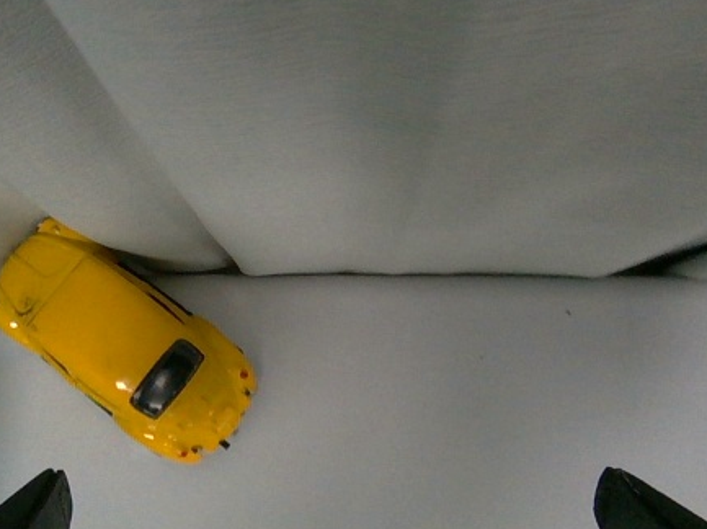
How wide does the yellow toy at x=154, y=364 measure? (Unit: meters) 0.042 meters
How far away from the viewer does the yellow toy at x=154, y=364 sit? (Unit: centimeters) 20.7 centimeters
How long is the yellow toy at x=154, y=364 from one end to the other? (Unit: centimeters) 9.7 centimeters
